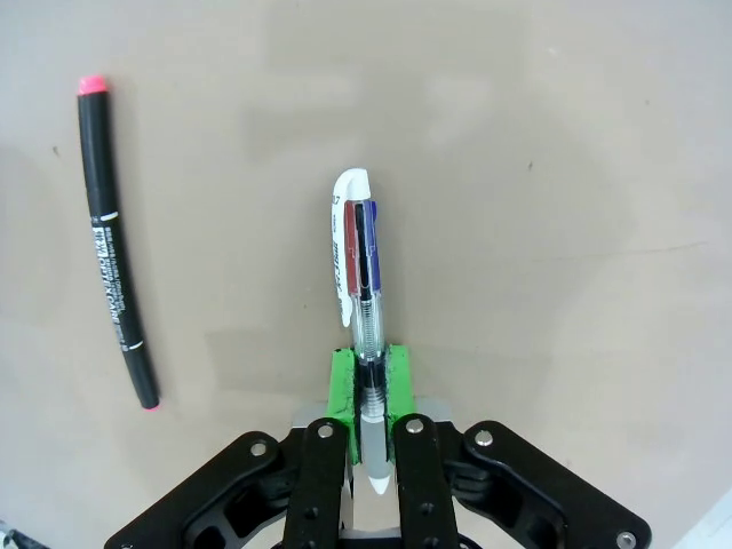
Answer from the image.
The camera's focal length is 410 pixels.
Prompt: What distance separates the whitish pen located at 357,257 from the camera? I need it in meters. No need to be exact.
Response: 0.13 m or so.

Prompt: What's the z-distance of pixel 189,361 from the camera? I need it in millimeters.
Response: I'd estimate 151 mm.

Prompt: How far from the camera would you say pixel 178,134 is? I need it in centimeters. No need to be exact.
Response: Estimated at 12 cm.

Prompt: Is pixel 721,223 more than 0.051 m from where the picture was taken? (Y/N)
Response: Y

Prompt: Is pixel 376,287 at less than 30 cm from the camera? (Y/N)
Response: Y

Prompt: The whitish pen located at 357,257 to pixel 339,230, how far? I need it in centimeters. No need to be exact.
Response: Just about 1 cm.

